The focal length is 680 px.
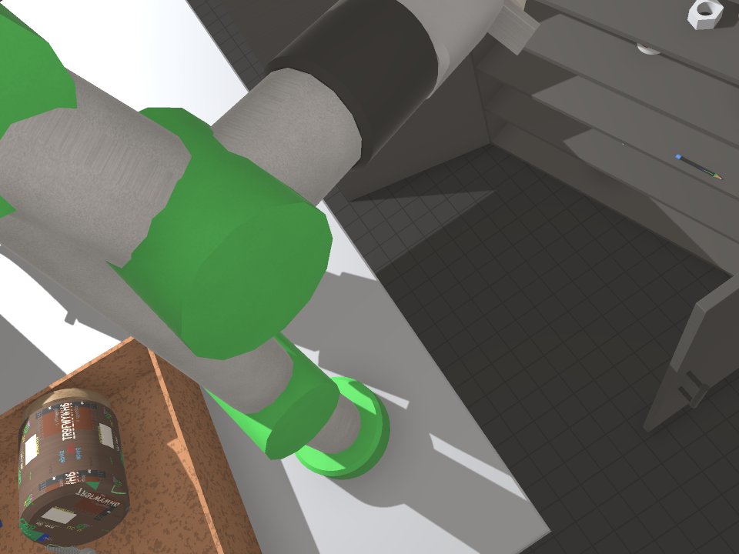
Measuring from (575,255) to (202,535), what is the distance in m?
1.096

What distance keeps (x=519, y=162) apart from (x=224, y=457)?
46.33 inches

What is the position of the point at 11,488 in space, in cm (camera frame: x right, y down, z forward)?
(-37.3, 22.1, 70.8)

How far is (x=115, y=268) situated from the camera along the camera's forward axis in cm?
24.4

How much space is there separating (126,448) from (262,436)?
1.018 ft

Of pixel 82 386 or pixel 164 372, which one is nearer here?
pixel 164 372

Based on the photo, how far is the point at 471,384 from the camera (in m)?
1.453

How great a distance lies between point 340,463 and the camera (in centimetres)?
58.8

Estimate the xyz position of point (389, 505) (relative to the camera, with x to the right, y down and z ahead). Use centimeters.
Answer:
(1.8, 20.1, 59.7)

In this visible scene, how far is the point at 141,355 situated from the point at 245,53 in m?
1.536

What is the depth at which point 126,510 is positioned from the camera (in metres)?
0.614

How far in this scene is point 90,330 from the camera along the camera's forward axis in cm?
76.1

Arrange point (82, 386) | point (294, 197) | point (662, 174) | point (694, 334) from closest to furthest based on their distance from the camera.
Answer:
1. point (294, 197)
2. point (82, 386)
3. point (694, 334)
4. point (662, 174)

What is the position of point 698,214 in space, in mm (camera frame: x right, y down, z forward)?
(631, -120, 1303)

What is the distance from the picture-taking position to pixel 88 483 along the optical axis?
1.888 feet

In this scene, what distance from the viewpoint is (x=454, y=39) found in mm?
304

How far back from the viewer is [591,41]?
1.188 m

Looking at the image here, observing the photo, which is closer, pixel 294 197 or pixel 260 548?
pixel 294 197

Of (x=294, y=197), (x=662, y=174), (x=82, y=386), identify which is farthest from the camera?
(x=662, y=174)

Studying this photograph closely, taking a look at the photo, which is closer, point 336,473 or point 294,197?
point 294,197

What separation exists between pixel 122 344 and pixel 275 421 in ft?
0.917

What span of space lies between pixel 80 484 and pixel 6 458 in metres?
0.206

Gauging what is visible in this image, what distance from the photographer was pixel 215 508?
1.891 feet
